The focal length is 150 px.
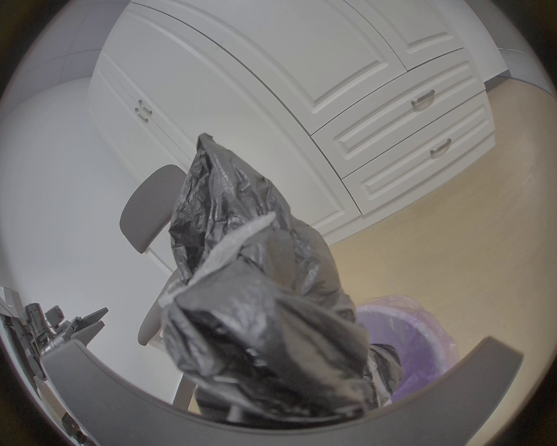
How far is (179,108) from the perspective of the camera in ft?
1.367

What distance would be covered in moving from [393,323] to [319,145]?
1.587 ft

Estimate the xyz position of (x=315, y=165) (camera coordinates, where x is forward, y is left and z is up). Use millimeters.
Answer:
(485, -126, 197)

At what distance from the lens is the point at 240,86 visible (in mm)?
365

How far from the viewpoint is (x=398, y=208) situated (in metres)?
0.518

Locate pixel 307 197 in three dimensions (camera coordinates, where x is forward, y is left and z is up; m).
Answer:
(0.565, -0.111, 0.098)

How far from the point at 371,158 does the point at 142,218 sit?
2.929ft

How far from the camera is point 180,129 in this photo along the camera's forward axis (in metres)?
0.466

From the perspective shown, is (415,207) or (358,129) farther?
(415,207)

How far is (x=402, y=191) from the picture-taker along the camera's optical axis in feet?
1.520

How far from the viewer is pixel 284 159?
0.494 m

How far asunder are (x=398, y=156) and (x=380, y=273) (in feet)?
1.305

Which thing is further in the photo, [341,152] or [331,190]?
[331,190]

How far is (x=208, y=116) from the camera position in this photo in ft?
1.419

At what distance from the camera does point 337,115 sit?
376 mm

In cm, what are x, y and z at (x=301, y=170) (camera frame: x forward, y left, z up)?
(50.4, -8.1, 18.5)

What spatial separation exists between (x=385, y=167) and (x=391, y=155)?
46mm

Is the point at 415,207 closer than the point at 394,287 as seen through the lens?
No

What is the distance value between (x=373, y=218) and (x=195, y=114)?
2.666 feet

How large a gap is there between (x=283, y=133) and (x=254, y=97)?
0.151m

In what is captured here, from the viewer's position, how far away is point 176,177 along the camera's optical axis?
1.745 feet
